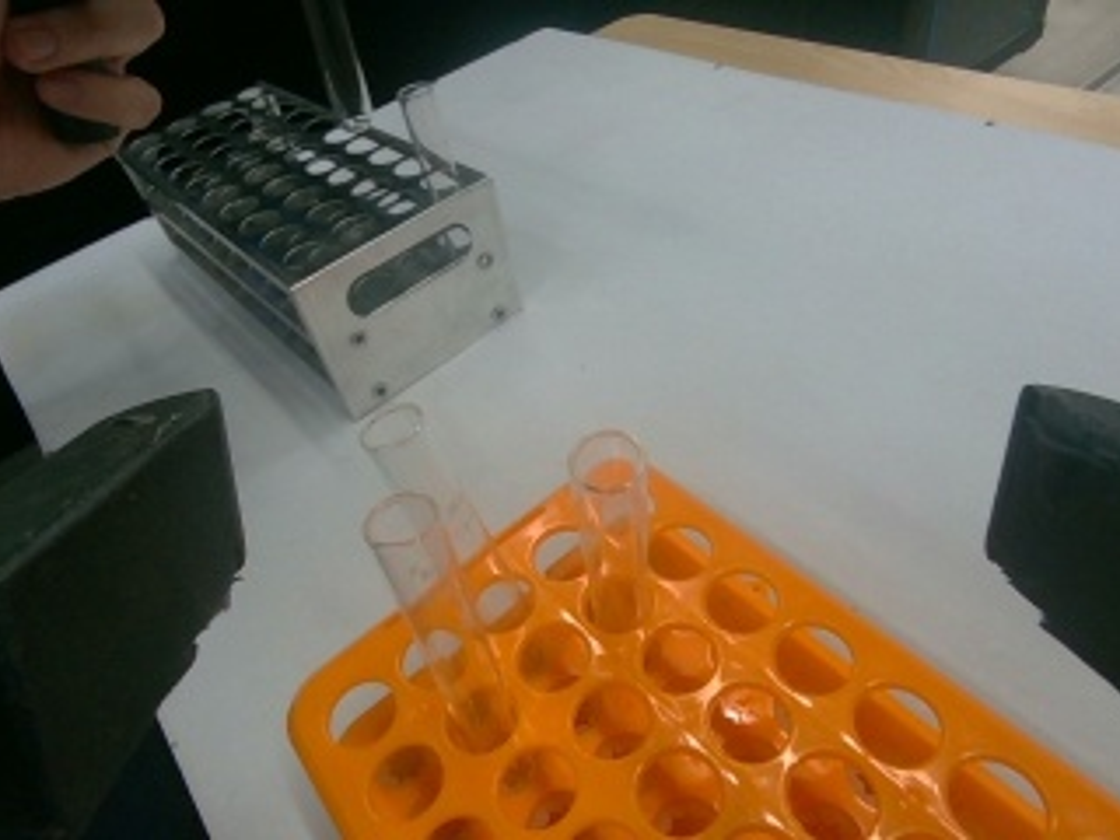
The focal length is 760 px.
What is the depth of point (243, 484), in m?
0.33
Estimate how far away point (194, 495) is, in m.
0.08
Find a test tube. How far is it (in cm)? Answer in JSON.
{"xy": [407, 540], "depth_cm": 14.0}
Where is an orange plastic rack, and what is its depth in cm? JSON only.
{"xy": [747, 722], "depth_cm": 17.5}
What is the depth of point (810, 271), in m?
0.36
